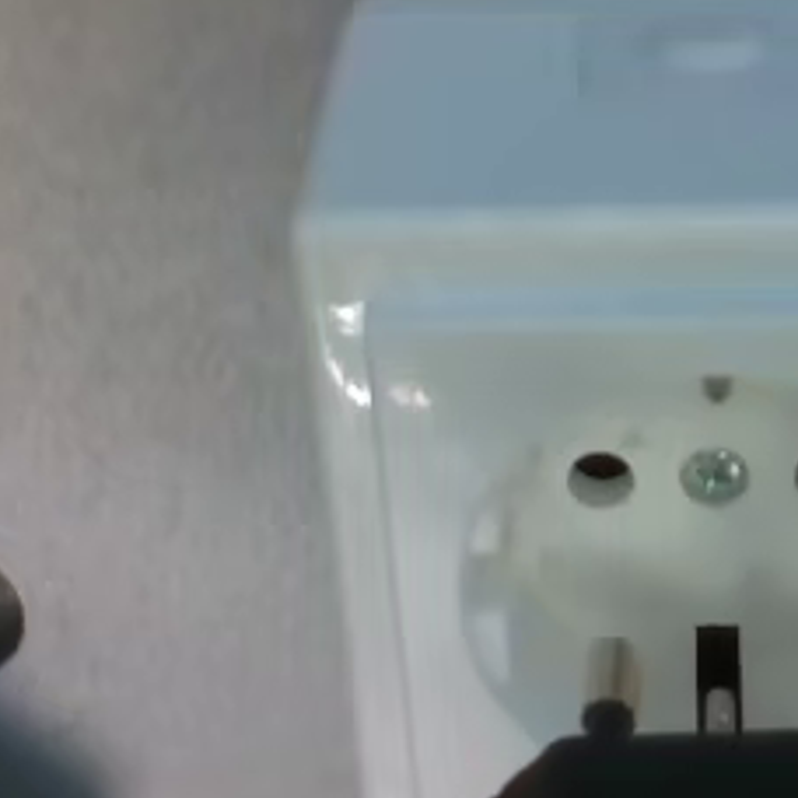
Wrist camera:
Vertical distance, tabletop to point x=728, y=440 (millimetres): 33
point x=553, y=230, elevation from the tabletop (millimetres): 43
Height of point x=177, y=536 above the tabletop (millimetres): 0
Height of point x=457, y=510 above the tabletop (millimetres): 46
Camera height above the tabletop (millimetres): 179
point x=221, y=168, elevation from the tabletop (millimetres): 0
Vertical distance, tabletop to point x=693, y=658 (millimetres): 36
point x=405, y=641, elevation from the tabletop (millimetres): 46
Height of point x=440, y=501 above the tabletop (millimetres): 46
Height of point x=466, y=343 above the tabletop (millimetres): 46
